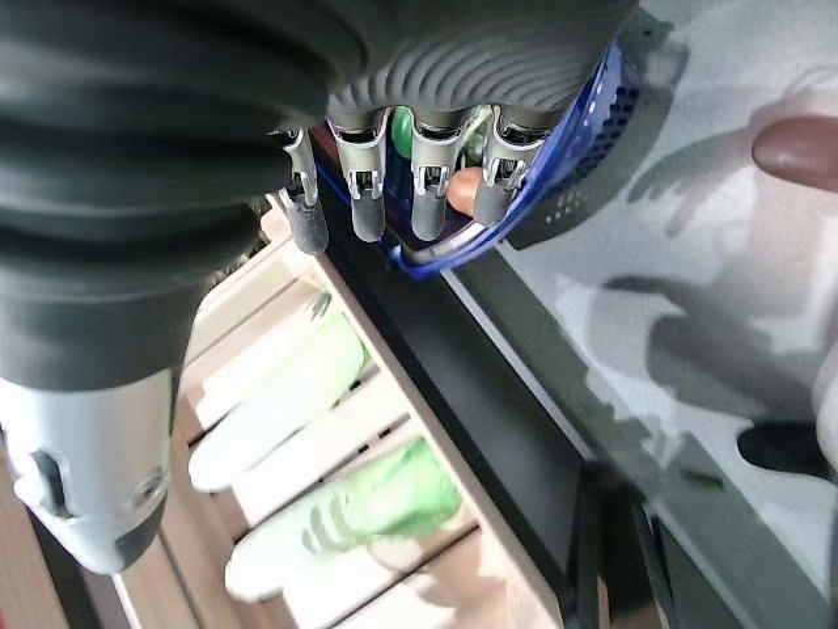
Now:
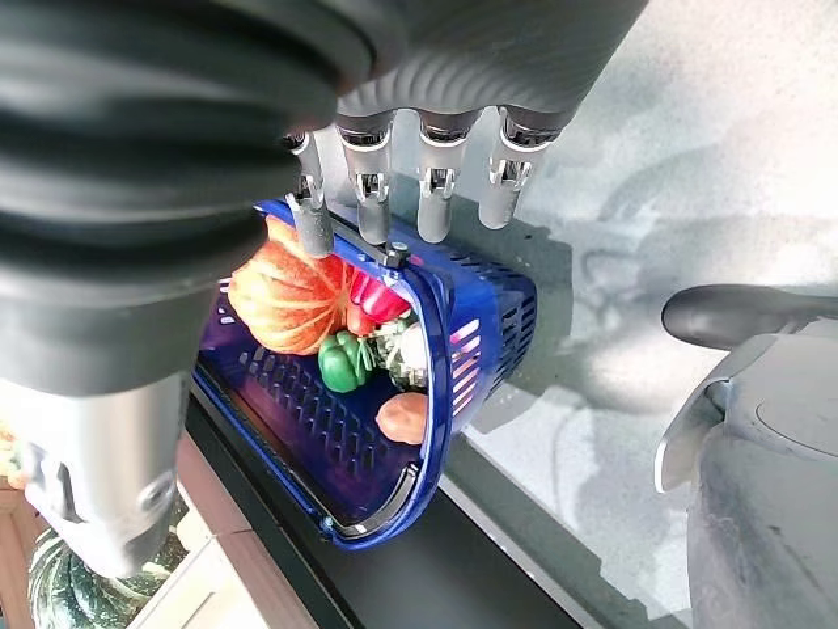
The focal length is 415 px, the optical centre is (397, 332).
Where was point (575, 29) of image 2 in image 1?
on the gripper
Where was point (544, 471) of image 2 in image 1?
[565, 290]
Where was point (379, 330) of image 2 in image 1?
hidden
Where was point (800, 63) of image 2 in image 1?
out of view
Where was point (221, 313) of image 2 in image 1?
hidden
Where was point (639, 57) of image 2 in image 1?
out of view
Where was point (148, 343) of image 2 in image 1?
on the gripper
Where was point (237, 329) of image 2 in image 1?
hidden
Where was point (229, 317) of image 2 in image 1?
hidden
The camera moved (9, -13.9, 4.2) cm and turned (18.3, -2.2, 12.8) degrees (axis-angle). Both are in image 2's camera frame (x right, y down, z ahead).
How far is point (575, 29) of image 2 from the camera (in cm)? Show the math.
Same point in image 1: it moves with the camera, so can't triangulate
Depth ≈ 7.5 cm
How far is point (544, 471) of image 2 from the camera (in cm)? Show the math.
Same point in image 1: (565, 290)
Lens distortion: small
Corrected for the turn = (565, 290) rotated by (-18.3, 2.2, -12.8) degrees = (586, 384)
Disparity in y = 384 − 471 = -87 px
Pixels from centre = 384 − 332 = 52 px
Depth = (focal length × move down − pixels from centre × move ahead) ÷ disparity = (415 × (-13.9) − 52 × 4.2) ÷ (-87) = (-5768.5 − 218.4) ÷ (-87) = -5986.9 ÷ (-87) = 68.8 cm
